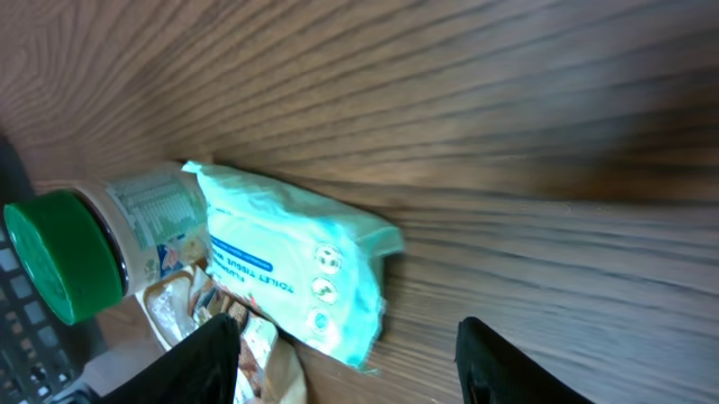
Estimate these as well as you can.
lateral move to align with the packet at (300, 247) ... Left: 2.4 centimetres
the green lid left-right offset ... Left: 12.8 centimetres
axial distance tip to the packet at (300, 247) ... 6.1 centimetres
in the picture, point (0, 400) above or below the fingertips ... Below
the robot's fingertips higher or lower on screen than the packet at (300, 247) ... Lower
